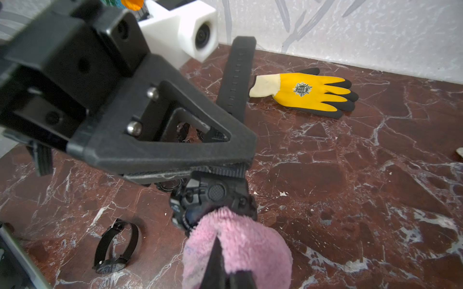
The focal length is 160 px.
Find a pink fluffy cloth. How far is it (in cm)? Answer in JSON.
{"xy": [256, 251], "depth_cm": 7.1}
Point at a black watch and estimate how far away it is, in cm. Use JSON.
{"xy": [113, 265], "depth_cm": 25.4}
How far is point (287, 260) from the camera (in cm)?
8.2
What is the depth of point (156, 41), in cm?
12.2
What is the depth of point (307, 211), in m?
0.281
